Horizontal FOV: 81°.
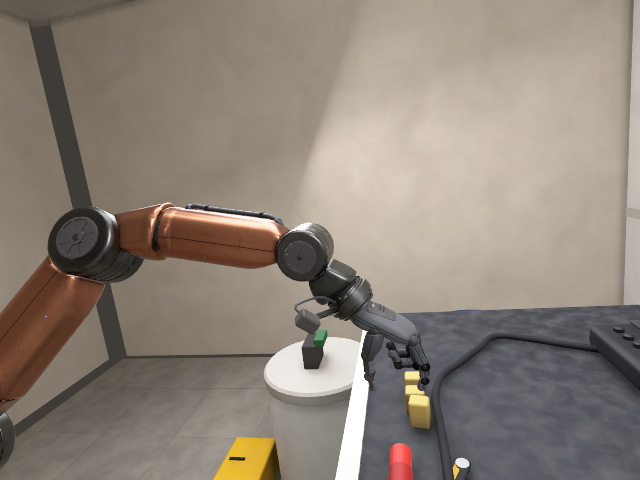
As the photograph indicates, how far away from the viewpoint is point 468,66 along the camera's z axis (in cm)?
221.0

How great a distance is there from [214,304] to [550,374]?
2446 millimetres

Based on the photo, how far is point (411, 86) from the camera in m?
2.290

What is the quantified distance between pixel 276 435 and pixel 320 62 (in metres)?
2.083

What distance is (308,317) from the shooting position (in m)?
0.427

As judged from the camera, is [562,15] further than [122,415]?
No

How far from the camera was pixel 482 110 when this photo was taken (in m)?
2.244

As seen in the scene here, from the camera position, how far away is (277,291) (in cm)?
273.9

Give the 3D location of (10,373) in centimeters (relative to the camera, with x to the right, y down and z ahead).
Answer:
(-39.3, 16.9, 48.0)

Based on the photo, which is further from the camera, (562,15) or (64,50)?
(64,50)

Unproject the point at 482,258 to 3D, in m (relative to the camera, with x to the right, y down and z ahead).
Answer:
(1.040, 0.118, 2.419)

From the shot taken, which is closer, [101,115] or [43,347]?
[43,347]

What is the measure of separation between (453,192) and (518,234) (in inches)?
18.75

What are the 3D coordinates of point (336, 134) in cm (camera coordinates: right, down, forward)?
(10.6, -67.9, 243.2)

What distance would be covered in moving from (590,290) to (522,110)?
1182mm

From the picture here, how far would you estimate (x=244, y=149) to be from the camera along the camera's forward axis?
8.426ft

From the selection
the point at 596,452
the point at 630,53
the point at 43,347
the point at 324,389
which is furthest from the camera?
the point at 630,53

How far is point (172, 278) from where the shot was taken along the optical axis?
288.3 centimetres

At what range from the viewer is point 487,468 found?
57.3cm

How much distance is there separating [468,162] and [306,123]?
1.046 m

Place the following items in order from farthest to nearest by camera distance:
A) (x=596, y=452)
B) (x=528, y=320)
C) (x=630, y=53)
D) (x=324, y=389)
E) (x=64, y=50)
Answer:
(x=64, y=50) → (x=630, y=53) → (x=324, y=389) → (x=528, y=320) → (x=596, y=452)

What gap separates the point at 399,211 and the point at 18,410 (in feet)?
8.871

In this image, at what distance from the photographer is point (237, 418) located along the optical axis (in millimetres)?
2133
